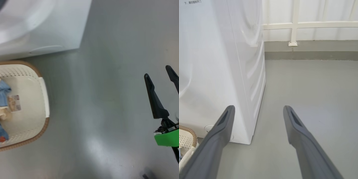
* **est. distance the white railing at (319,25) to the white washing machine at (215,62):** 92.3cm
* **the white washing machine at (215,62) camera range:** 22.5cm
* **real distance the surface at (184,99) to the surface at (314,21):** 97.7cm
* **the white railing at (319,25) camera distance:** 91.1cm
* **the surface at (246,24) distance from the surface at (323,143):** 46.7cm
